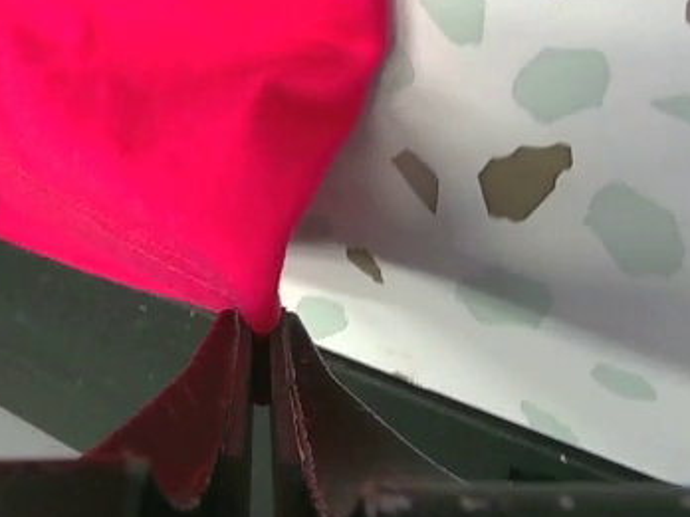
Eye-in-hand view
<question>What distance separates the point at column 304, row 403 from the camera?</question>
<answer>9.3 cm.</answer>
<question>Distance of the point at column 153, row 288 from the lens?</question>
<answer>19.0 cm.</answer>
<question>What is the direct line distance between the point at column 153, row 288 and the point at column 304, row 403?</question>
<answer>10.6 cm.</answer>
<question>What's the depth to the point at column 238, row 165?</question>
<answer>14.4 cm.</answer>
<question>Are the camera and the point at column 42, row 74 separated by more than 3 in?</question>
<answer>Yes.</answer>
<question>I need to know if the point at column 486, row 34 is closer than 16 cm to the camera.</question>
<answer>Yes.</answer>
